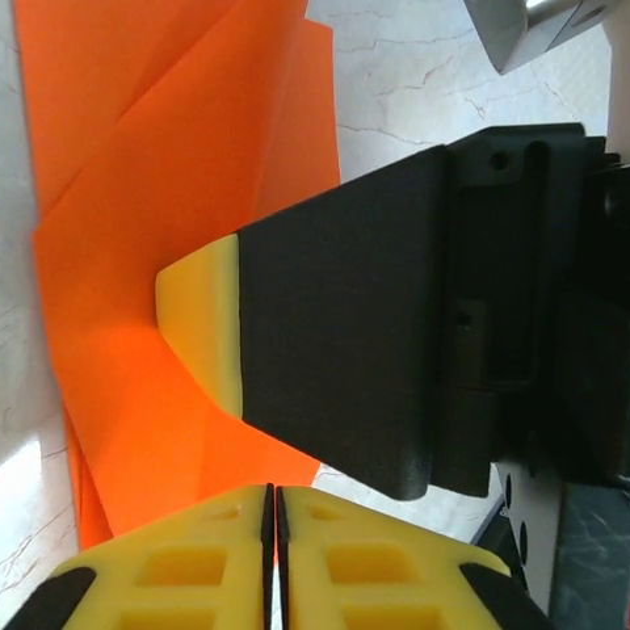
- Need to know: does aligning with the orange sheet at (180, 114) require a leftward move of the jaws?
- yep
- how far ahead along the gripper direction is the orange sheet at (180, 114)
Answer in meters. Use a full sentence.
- The along-axis distance from the fingertips to the orange sheet at (180, 114) works out to 0.064 m.
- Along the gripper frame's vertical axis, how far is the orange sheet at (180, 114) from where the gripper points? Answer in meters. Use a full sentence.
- The TCP, moving up or down in the gripper's own frame to center on the orange sheet at (180, 114), needs to go 0.062 m up.
